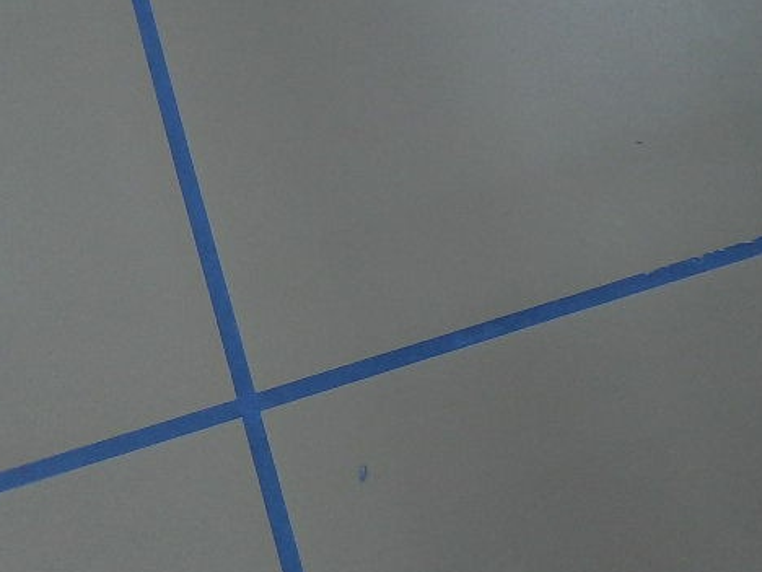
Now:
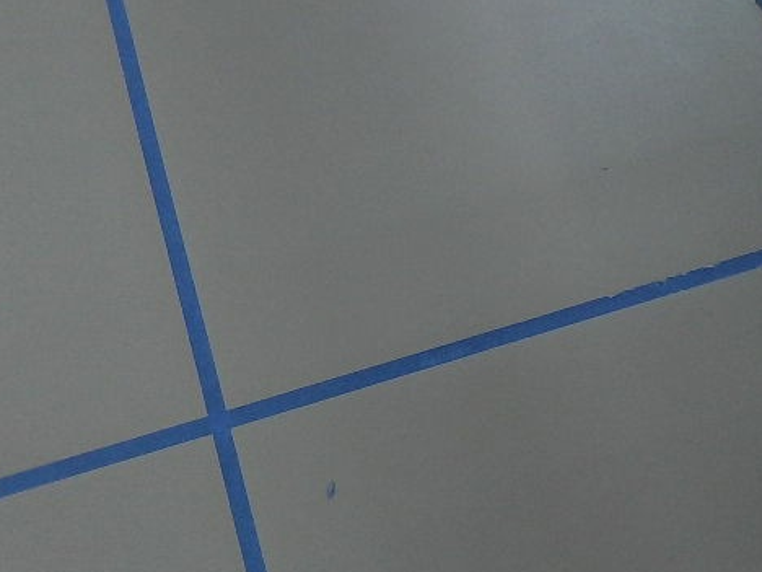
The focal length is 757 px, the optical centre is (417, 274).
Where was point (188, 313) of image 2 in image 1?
[214, 295]
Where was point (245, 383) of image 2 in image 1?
[274, 366]
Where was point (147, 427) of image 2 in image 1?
[175, 411]
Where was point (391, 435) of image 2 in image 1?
[424, 417]
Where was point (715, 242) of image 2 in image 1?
[754, 216]
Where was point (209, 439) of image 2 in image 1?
[238, 422]
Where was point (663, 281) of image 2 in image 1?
[700, 257]
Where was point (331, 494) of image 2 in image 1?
[363, 478]
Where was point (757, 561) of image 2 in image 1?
out of view
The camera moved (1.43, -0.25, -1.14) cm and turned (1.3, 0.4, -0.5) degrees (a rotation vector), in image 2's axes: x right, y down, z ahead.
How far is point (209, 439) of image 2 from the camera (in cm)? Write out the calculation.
Same point in image 1: (238, 422)
Lens distortion: small
Without the rotation = (238, 422) rotated by (-1.3, -0.4, 0.5) degrees = (230, 439)
Disparity in x = 230 - 209 = 21 px
Pixels from centre = 230 - 417 = -187 px
Depth = (focal length · move right - pixels from centre · move ahead) / disparity = (757 · 1.43 - (-187) · (-1.14)) / 21 = (1082.51 - 213.18) / 21 = 869.33 / 21 = 41.4 cm
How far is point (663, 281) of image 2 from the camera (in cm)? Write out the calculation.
Same point in image 1: (700, 257)
Lens distortion: small
Without the rotation = (700, 257) rotated by (-1.3, -0.4, 0.5) degrees = (694, 277)
Disparity in x = 694 - 663 = 31 px
Pixels from centre = 694 - 417 = 277 px
Depth = (focal length · move right - pixels from centre · move ahead) / disparity = (757 · 1.43 - 277 · (-1.14)) / 31 = (1082.51 - (-315.78)) / 31 = 1398.29 / 31 = 45.1 cm
